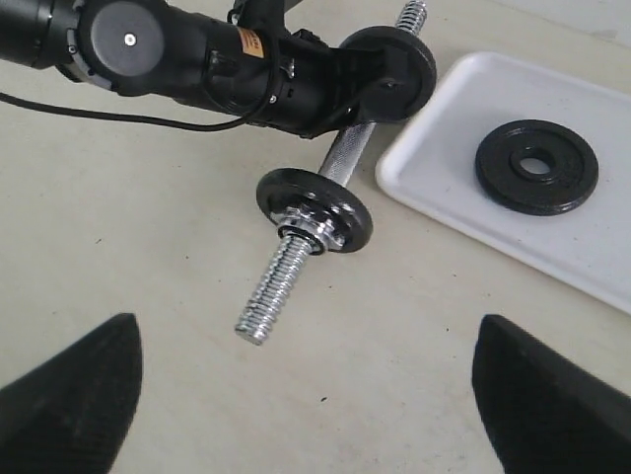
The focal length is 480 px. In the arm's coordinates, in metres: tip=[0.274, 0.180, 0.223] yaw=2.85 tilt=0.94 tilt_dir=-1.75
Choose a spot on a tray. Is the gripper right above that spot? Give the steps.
Tray: pixel (463, 168)
Going straight down, the gripper lands at: (360, 465)
Error right in the picture ≈ 0.102 m
Error up in the picture ≈ 0.234 m
Picture right, in the arm's axes = (cos(yaw), sin(yaw)) = (cos(2.85), sin(2.85)) = (-0.958, 0.287)
Picture up, in the arm's axes = (-sin(yaw), cos(yaw)) = (-0.287, -0.958)
Move = error right · picture right + error up · picture up = 0.102 · (-0.958, 0.287) + 0.234 · (-0.287, -0.958) = (-0.165, -0.195) m
Target = tip + move = (0.274, 0.180) + (-0.165, -0.195) = (0.109, -0.015) m
Distance to move = √((-0.165)² + (-0.195)²) = 0.255 m
Lined up (within 0.02 m)? 0.255 ≥ 0.02, so no
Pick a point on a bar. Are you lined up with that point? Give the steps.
Bar: pixel (345, 152)
Going straight down, the gripper lands at: (360, 465)
Error right in the picture ≈ 0.002 m
Error up in the picture ≈ 0.207 m
Picture right, in the arm's axes = (cos(yaw), sin(yaw)) = (cos(2.85), sin(2.85)) = (-0.958, 0.287)
Picture up, in the arm's axes = (-sin(yaw), cos(yaw)) = (-0.287, -0.958)
Move = error right · picture right + error up · picture up = 0.002 · (-0.958, 0.287) + 0.207 · (-0.287, -0.958) = (-0.061, -0.198) m
Target = tip + move = (0.274, 0.180) + (-0.061, -0.198) = (0.213, -0.018) m
Distance to move = √((-0.061)² + (-0.198)²) = 0.207 m
Lined up (within 0.02 m)? 0.207 ≥ 0.02, so no
